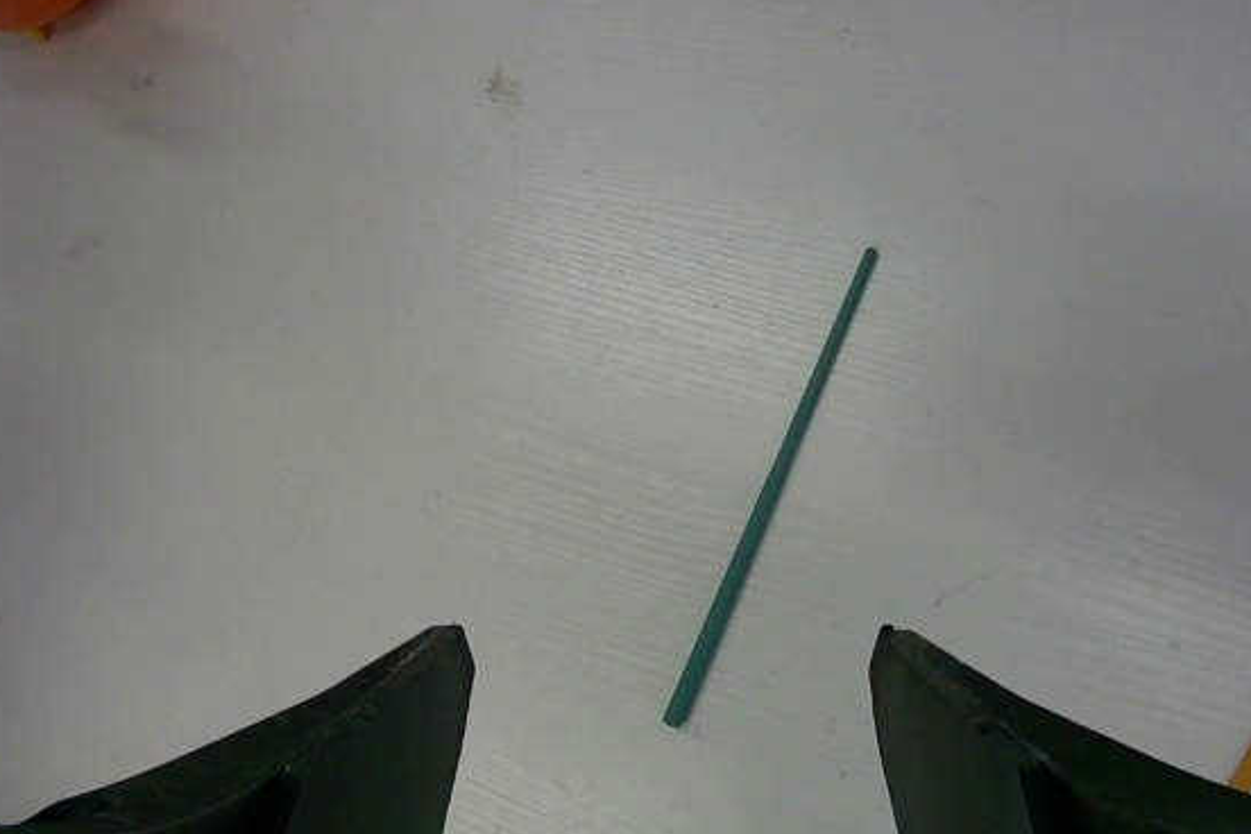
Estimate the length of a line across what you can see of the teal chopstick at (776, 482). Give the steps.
Real size ~ 18.6 cm
Opposite edges: (673, 725), (876, 252)
Apparent size = sqrt((876 - 673)**2 + (725 - 252)**2) = 515 px
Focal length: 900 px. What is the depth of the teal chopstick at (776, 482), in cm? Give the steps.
Distance from the camera = focal length * real size / apparent size = 900 * 18.6 / 515 = 32.5 cm
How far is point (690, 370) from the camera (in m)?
0.338
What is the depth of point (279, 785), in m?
0.082
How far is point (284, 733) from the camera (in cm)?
9.6
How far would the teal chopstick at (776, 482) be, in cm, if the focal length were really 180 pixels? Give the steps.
Distance from the camera = focal length * real size / apparent size = 180 * 18.6 / 515 = 6.5 cm
